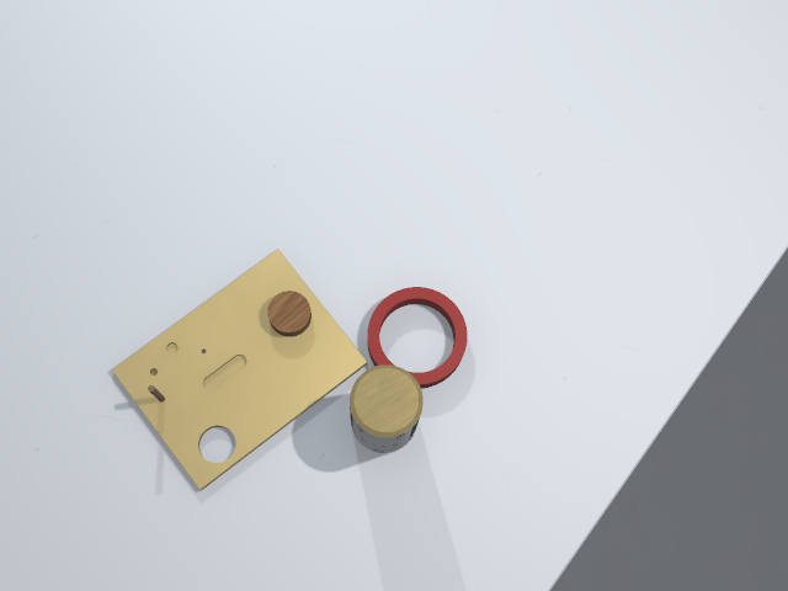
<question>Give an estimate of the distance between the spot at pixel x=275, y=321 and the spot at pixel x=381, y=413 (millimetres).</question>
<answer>174mm</answer>
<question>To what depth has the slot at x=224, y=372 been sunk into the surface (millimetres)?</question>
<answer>5mm</answer>
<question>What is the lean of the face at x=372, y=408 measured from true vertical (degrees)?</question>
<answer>90°</answer>
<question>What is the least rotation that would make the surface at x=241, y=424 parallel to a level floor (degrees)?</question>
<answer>0°</answer>
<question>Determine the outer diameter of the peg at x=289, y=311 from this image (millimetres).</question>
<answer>43mm</answer>
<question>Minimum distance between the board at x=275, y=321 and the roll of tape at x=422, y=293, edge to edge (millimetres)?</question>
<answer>5mm</answer>
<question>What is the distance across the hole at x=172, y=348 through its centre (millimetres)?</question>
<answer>11mm</answer>
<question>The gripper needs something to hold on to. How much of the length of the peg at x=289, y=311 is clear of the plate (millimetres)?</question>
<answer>20mm</answer>
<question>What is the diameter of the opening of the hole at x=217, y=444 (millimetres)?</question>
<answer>37mm</answer>
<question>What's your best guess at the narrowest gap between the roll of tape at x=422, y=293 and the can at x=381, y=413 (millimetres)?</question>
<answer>5mm</answer>
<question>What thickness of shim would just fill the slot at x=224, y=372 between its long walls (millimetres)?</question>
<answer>15mm</answer>
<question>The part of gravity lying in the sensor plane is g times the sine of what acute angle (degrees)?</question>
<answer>15°</answer>
